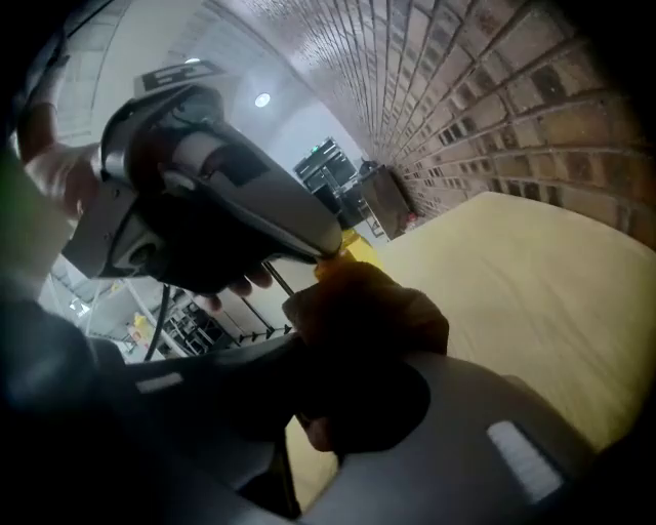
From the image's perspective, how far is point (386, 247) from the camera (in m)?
0.45

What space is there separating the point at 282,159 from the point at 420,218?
5275mm

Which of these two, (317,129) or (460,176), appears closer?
(460,176)

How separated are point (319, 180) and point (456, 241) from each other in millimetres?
5414

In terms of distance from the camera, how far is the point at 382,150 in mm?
1485

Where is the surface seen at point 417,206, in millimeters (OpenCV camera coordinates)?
(983, -553, 1543)

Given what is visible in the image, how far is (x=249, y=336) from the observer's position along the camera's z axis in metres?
2.36

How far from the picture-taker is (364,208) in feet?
9.83

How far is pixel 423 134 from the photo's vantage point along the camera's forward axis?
48.9 centimetres

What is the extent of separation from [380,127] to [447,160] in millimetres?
816

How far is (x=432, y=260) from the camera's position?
0.872ft

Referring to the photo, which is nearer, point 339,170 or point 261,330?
point 261,330

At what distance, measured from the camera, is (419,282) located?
0.24 metres

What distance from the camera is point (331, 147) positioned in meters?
4.42

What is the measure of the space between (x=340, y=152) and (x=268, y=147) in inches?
101.39

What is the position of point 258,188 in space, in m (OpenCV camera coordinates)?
(-0.028, -0.027, 0.056)

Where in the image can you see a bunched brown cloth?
[379, 307]

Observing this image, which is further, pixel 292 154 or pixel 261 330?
pixel 292 154
